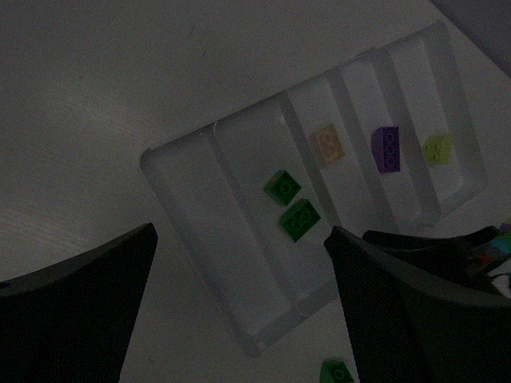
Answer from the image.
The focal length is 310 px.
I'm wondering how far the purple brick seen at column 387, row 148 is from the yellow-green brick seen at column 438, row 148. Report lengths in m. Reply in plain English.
Somewhere around 0.086 m.

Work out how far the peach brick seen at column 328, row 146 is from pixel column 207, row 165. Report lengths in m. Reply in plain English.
Around 0.154 m, point to point.

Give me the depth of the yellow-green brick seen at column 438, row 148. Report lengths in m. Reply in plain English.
About 0.461 m.

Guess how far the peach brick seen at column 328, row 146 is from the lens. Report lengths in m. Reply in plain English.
0.397 m.

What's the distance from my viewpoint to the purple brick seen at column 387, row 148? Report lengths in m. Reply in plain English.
About 0.442 m.

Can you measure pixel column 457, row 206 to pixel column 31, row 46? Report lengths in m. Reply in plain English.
That's roughly 0.577 m.

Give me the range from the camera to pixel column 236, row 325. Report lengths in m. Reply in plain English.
Its depth is about 0.391 m.

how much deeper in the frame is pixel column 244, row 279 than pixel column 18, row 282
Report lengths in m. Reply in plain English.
Looks like 0.310 m.

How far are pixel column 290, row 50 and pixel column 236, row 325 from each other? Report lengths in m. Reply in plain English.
Just about 0.355 m.

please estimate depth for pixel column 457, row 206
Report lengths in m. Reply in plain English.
Looks like 0.473 m.

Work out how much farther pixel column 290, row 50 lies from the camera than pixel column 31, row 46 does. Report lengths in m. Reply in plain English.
Estimated 0.096 m.

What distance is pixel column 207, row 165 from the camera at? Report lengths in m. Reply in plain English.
Pixel column 207, row 165 sits about 0.367 m away.

